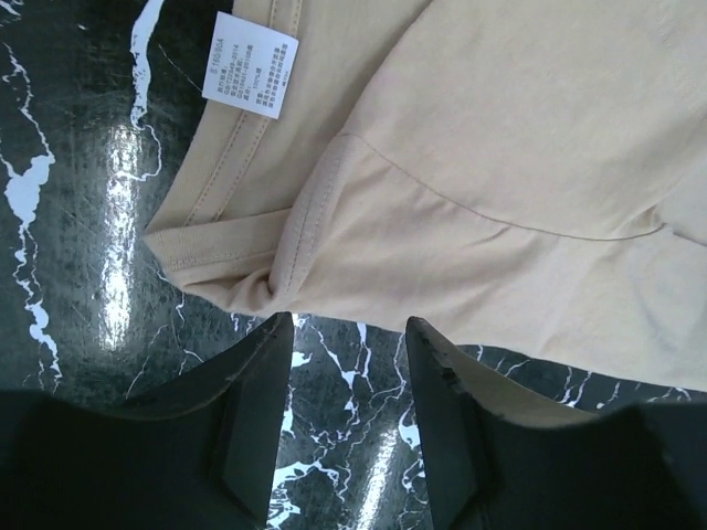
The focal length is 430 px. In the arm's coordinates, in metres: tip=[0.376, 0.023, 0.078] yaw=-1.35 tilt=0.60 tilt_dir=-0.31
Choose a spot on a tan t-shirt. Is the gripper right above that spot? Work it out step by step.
Tan t-shirt: pixel (496, 199)
Going straight down, the gripper lands at: (310, 269)
Gap right in the picture ~ 0.102 m
Gap up in the picture ~ 0.026 m
Picture right, in the arm's axes = (cos(yaw), sin(yaw)) = (cos(-1.35), sin(-1.35)) = (0.219, -0.976)
Picture up, in the arm's axes = (-sin(yaw), cos(yaw)) = (0.976, 0.219)
Move = gap right * picture right + gap up * picture up = 0.102 * (0.219, -0.976) + 0.026 * (0.976, 0.219) = (0.048, -0.094) m
New position = tip + move = (0.376, 0.023) + (0.048, -0.094) = (0.424, -0.071) m
Distance to move = sqrt(0.048**2 + (-0.094)**2) = 0.106 m
Lined up (within 0.02 m)? 0.106 >= 0.02, so no
